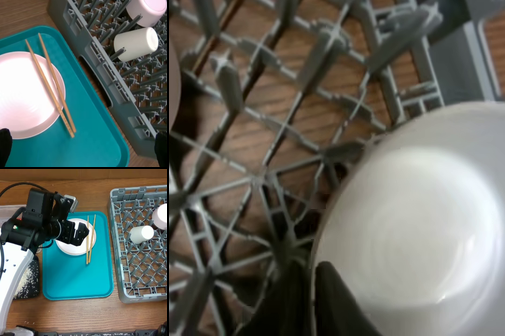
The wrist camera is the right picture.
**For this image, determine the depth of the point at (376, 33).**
~8.9 inches

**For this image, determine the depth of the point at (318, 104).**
~8.8 inches

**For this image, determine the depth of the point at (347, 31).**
~9.3 inches

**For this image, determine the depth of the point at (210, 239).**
~7.4 inches

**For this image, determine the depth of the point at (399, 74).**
~9.6 inches

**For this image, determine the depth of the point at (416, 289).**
~4.9 inches

